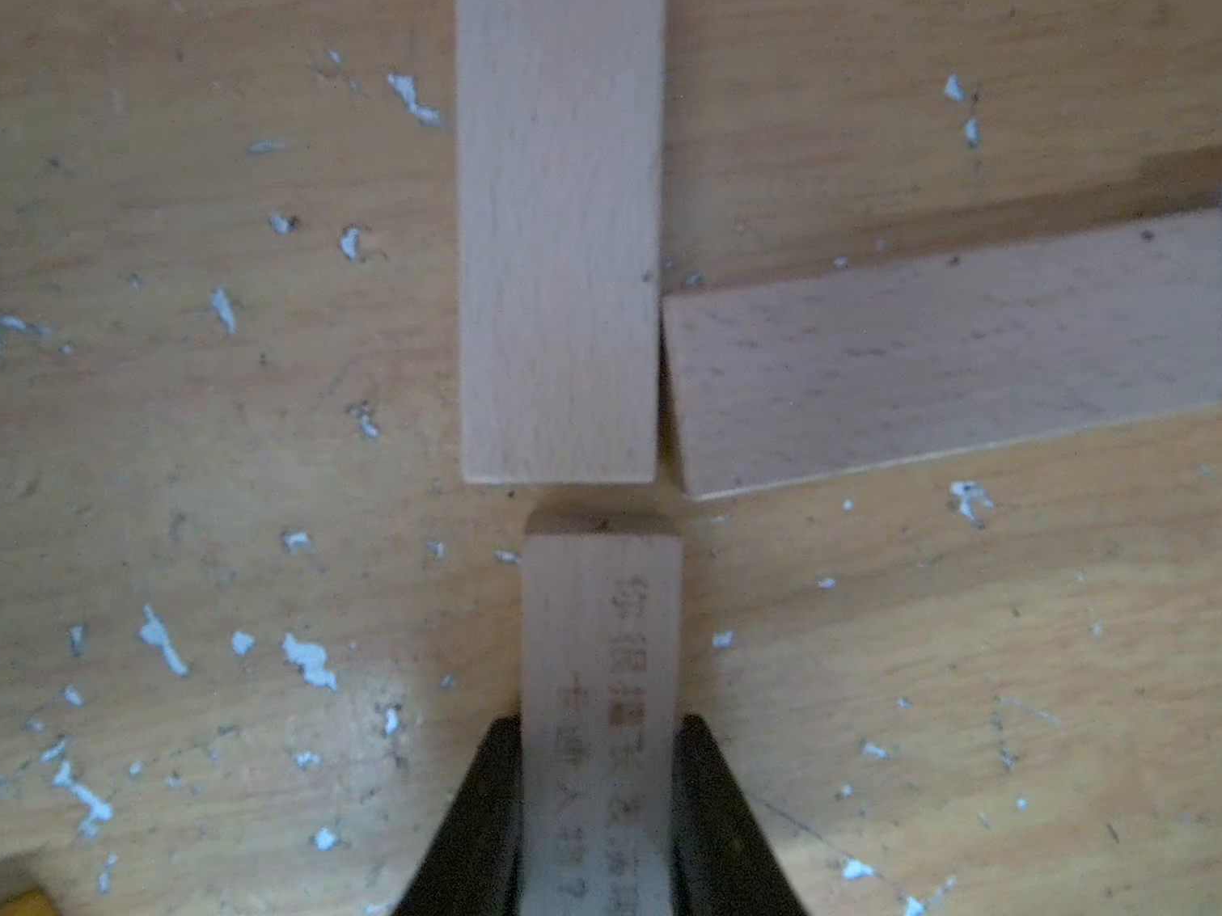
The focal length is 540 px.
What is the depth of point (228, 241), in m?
0.082
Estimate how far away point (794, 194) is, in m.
0.086
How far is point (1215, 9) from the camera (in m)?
0.087
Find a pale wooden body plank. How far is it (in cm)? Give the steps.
Position in the image: (943, 368)
Edges: (939, 255), (971, 449)
Apparent size = sqrt((971 - 939)**2 + (449 - 255)**2) = 197 px
Actual size ~ 2.8 cm
Depth = focal length * actual size / apparent size = 540 * 2.8 / 197 = 7.7 cm
